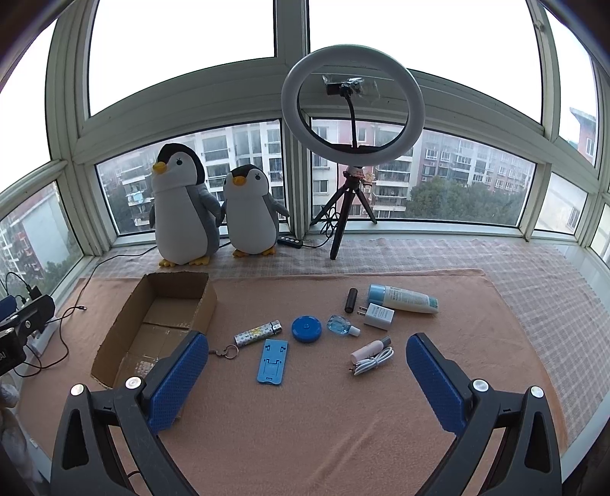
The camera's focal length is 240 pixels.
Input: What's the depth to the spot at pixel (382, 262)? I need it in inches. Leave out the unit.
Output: 21.4
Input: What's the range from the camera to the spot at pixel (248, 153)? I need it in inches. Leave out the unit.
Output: 21.3
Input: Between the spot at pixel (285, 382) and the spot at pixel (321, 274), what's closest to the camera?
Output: spot at pixel (285, 382)
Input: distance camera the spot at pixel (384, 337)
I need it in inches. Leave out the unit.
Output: 14.7
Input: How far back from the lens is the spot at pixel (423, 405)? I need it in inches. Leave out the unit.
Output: 10.5
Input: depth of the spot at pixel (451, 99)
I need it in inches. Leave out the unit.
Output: 14.9
